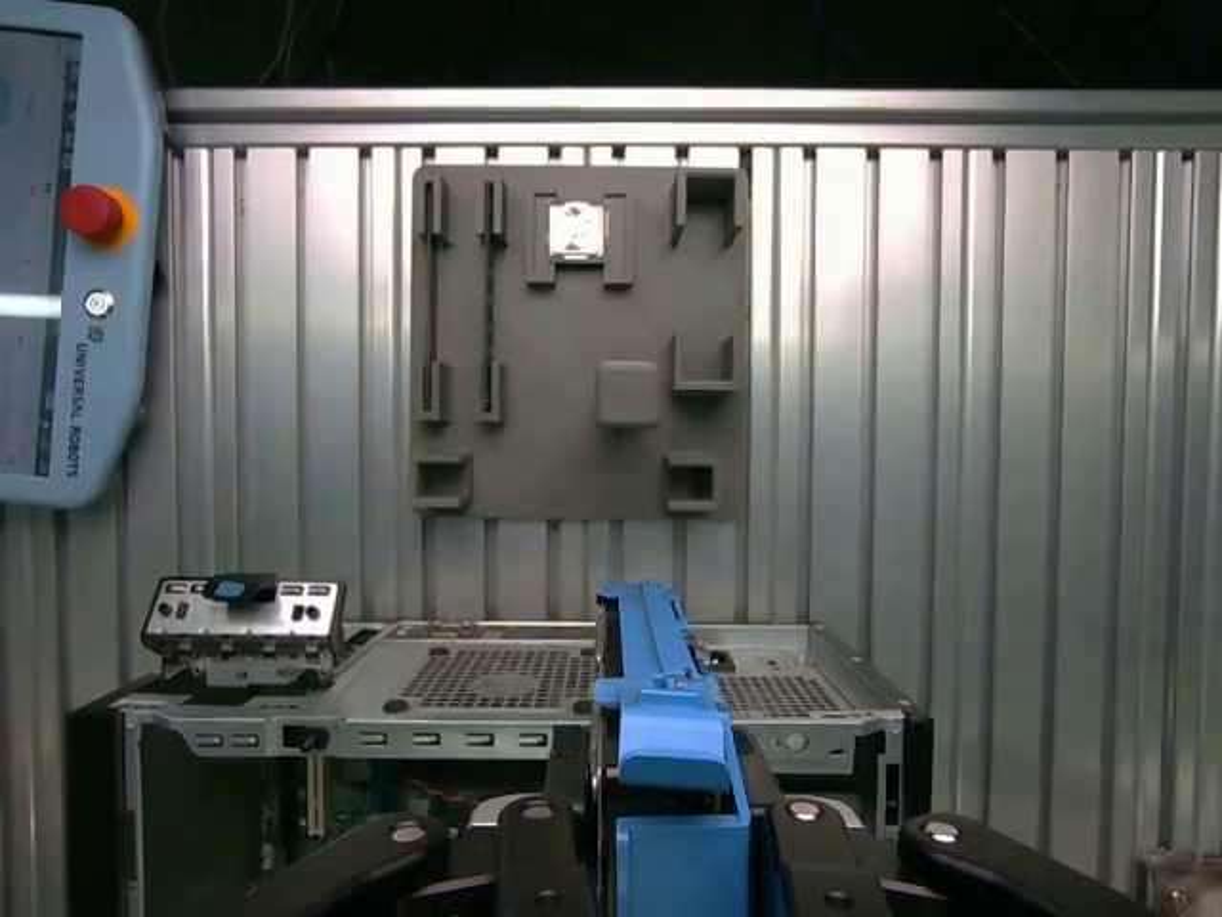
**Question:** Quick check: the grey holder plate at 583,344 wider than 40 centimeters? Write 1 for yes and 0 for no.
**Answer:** 0

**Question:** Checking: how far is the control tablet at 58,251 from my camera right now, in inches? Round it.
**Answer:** About 17 inches.

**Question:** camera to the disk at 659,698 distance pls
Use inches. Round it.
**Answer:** About 5 inches.

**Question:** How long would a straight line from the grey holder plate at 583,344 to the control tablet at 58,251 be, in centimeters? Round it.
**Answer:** About 31 centimeters.

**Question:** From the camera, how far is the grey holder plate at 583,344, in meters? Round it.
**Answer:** About 0.47 meters.

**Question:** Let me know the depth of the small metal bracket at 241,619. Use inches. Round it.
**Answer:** About 14 inches.

